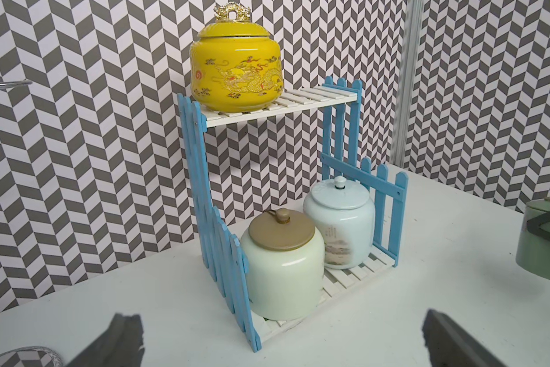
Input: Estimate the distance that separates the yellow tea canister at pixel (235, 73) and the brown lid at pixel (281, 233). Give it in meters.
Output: 0.215 m
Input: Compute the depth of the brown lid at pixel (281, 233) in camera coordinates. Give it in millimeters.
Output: 421 mm
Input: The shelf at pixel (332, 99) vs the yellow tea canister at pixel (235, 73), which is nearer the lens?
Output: The yellow tea canister
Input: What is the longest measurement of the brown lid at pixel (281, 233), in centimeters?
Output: 9.6 cm
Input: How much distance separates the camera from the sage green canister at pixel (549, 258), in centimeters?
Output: 38.3 cm
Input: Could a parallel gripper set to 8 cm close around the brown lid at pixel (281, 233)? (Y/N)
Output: Y
